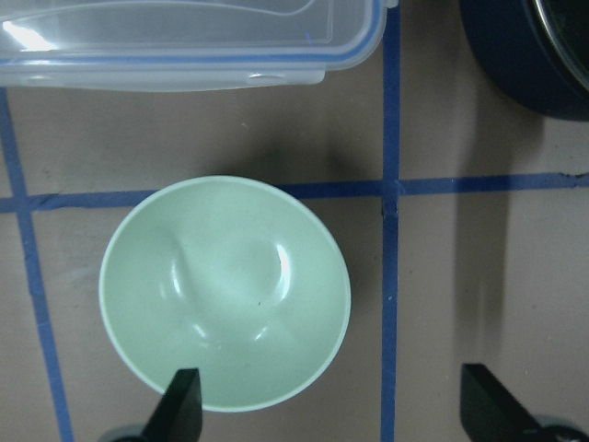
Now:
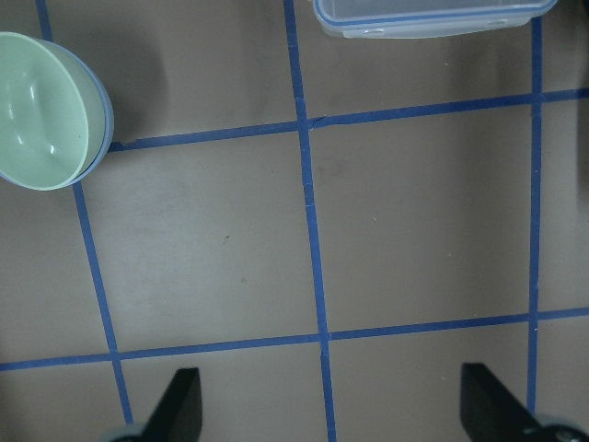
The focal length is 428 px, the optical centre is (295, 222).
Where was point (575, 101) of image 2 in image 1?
[452, 196]
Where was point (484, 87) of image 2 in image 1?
[306, 168]
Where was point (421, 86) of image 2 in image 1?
[206, 158]
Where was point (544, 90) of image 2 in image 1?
[402, 177]
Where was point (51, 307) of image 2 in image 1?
out of view
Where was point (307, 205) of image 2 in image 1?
[38, 325]
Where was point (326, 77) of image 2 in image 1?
[52, 134]
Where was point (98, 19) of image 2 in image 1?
out of view
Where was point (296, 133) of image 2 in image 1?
[13, 214]
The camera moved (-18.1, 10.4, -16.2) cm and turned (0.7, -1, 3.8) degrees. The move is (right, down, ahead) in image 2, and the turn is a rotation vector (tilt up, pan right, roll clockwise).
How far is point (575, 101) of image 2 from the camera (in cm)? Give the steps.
In image 1: (452, 196)
Lens distortion: small
Without the rotation = (452, 196) rotated by (-0.7, 1, -3.8) degrees = (458, 190)
Disparity in x = 458 − 575 = -117 px
Pixels from centre = 458 − 295 = 163 px
Depth = (focal length × move right − pixels from centre × move ahead) ÷ disparity = (428 × (-18.1) − 163 × (-16.2)) ÷ (-117) = (-7746.8 − (-2640.6)) ÷ (-117) = -5106.2 ÷ (-117) = 43.6 cm
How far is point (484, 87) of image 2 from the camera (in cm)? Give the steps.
In image 1: (306, 168)
Lens distortion: small
Without the rotation = (306, 168) rotated by (-0.7, 1, -3.8) degrees = (310, 172)
Disparity in x = 310 − 484 = -174 px
Pixels from centre = 310 − 295 = 15 px
Depth = (focal length × move right − pixels from centre × move ahead) ÷ disparity = (428 × (-18.1) − 15 × (-16.2)) ÷ (-174) = (-7746.8 − (-243)) ÷ (-174) = -7503.8 ÷ (-174) = 43.1 cm
